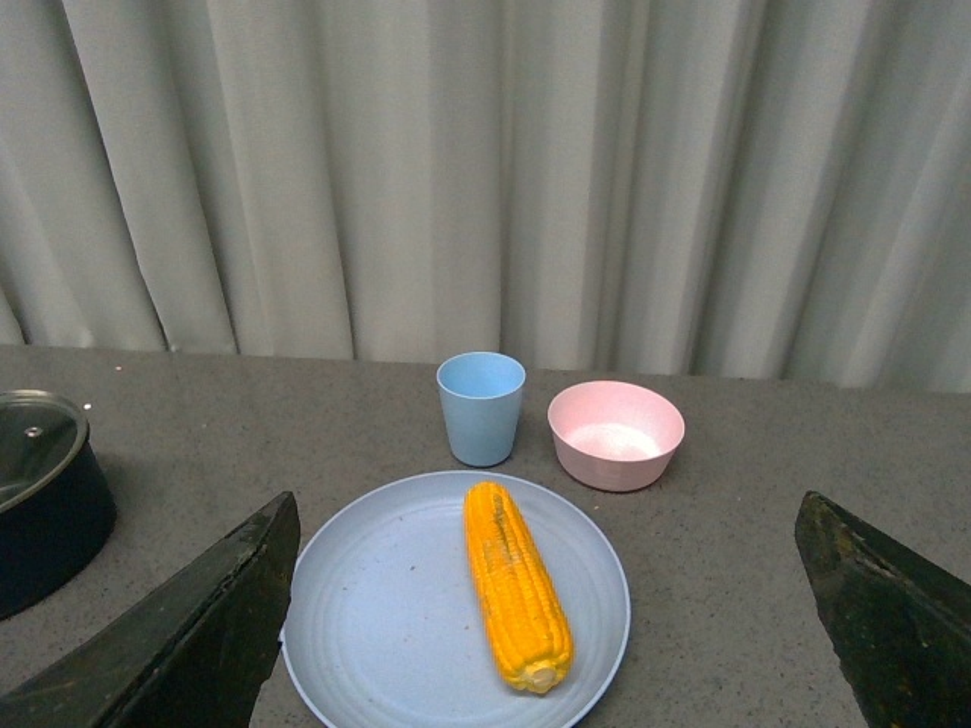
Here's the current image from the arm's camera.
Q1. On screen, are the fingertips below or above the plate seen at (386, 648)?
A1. Above

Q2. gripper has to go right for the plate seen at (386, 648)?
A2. Nope

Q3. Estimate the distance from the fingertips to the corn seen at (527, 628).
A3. Roughly 278 millimeters

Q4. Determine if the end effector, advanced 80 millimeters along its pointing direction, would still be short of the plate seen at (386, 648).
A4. Yep

